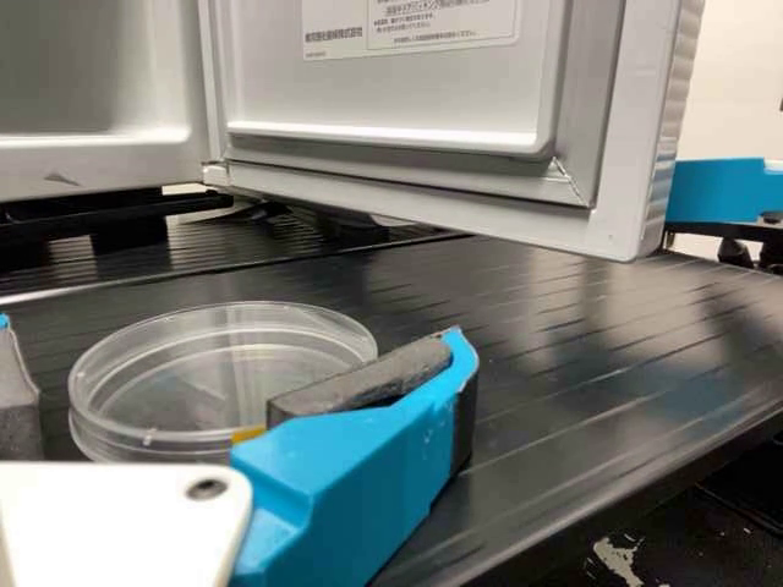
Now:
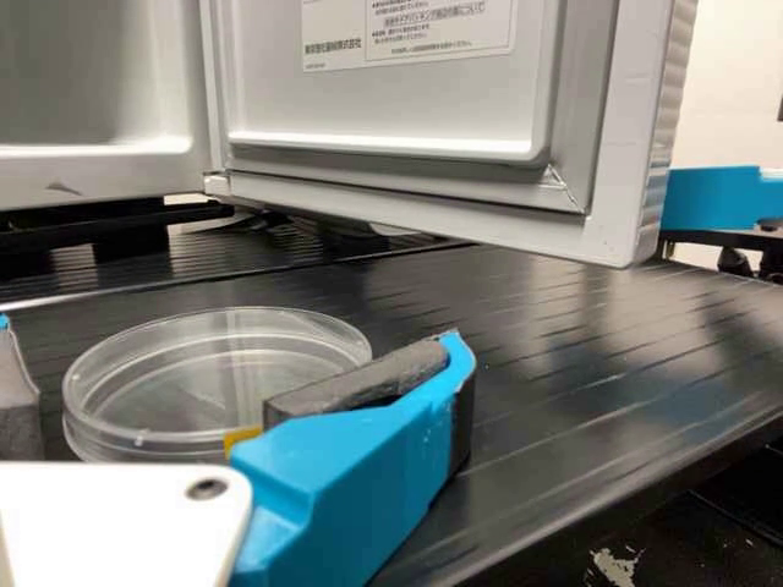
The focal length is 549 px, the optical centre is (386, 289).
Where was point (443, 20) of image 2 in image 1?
[447, 9]
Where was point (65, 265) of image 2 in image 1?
[64, 257]
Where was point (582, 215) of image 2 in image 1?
[587, 209]
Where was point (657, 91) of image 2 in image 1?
[665, 83]
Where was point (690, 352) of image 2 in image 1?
[693, 346]
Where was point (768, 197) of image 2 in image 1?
[772, 189]
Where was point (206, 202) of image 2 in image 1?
[204, 192]
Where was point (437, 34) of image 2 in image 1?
[440, 24]
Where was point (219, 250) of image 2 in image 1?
[219, 241]
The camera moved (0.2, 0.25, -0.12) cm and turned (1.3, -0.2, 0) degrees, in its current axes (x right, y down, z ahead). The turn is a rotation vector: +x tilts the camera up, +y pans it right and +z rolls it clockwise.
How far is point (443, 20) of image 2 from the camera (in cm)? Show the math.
Same point in image 1: (447, 9)
Lens distortion: small
Corrected for the turn = (447, 9) rotated by (-1.3, 0.2, 0) degrees = (448, 24)
Shift in x = 448 - 443 = 5 px, too small to triangulate
Estimated depth ≈ 25.2 cm
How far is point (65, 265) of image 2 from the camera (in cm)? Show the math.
Same point in image 1: (64, 257)
Lens distortion: small
Corrected for the turn = (64, 257) rotated by (-1.3, 0.2, 0) degrees = (67, 270)
Shift in y = 270 - 265 = 5 px, too small to triangulate
Estimated depth ≈ 37.2 cm
